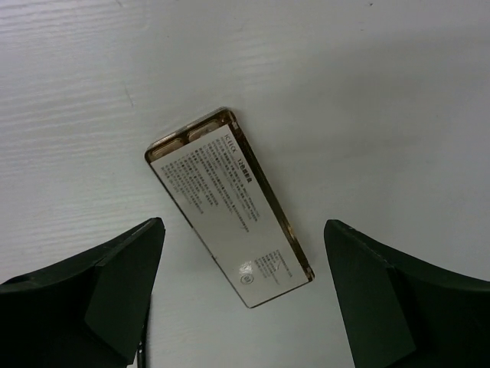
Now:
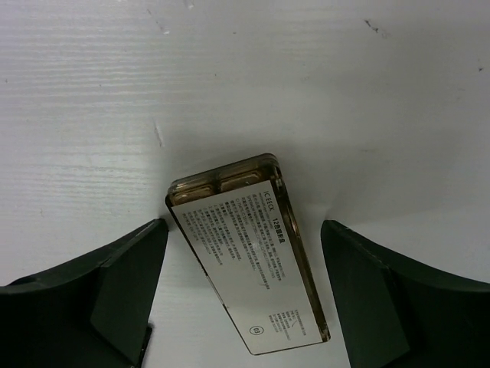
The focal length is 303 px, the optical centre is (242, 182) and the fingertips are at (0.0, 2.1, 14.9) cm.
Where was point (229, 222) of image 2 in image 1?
[201, 169]
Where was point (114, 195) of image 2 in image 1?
[101, 162]
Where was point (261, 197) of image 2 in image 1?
[223, 141]
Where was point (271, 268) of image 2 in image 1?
[246, 209]
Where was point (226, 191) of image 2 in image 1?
[193, 140]
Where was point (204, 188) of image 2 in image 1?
[175, 141]
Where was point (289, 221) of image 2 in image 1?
[251, 159]
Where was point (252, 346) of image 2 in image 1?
[246, 298]
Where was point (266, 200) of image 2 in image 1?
[228, 143]
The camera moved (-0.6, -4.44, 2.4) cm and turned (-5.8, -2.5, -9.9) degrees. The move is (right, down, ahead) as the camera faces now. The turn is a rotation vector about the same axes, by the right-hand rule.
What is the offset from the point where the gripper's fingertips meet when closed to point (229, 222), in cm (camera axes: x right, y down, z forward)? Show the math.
In image 1: (201, 169)
Lens distortion: small
Corrected for the turn = (201, 169) rotated by (5.8, 2.5, 9.9) degrees = (219, 133)
Shift in y = 133 - 222 = -89 px
Pixels from centre = 133 - 182 = -49 px
Depth = (focal length * move down - pixels from centre * move ahead) / shift = (303 * (-4.44) - (-49) * 2.4) / (-89) = (-1345.32 - (-117.6)) / (-89) = -1227.72 / (-89) = 13.8 cm
Right of the camera = (x - centre x) * depth / focal length = (229 - 242) * 13.8 / 303 = -0.6 cm
Down from the camera = (y - centre y) * depth / focal length = (222 - 182) * 13.8 / 303 = 1.8 cm
From the fingertips = (right, down, depth) - fingertips = (-0.6, 1.8, 13.8) - (0.0, 2.1, 14.9) = (-0.6, -0.3, -1.1) cm
Would closing now pinch that exact spot? maybe
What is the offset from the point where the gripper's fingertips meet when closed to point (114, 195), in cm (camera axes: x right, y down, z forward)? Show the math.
In image 1: (101, 162)
Lens distortion: small
Corrected for the turn = (101, 162) rotated by (5.8, 2.5, 9.9) degrees = (123, 109)
Shift in y = 109 - 195 = -86 px
Pixels from centre = 109 - 182 = -73 px
Depth = (focal length * move down - pixels from centre * move ahead) / shift = (303 * (-4.44) - (-73) * 2.4) / (-86) = (-1345.32 - (-175.2)) / (-86) = -1170.12 / (-86) = 13.6 cm
Right of the camera = (x - centre x) * depth / focal length = (114 - 242) * 13.6 / 303 = -5.7 cm
Down from the camera = (y - centre y) * depth / focal length = (195 - 182) * 13.6 / 303 = 0.6 cm
From the fingertips = (right, down, depth) - fingertips = (-5.7, 0.6, 13.6) - (0.0, 2.1, 14.9) = (-5.7, -1.5, -1.3) cm
Would closing now pinch that exact spot? no
